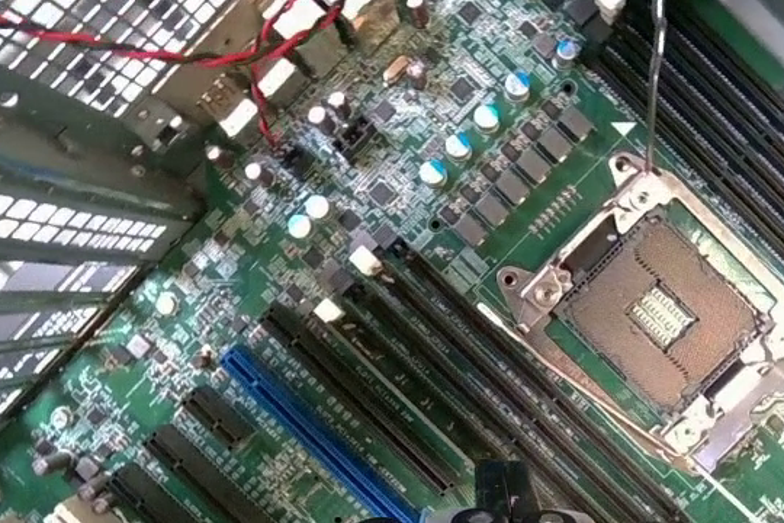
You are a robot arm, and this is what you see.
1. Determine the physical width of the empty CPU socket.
5.9 cm.
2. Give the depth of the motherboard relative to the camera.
20.2 cm.
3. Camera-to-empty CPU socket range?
20.2 cm.
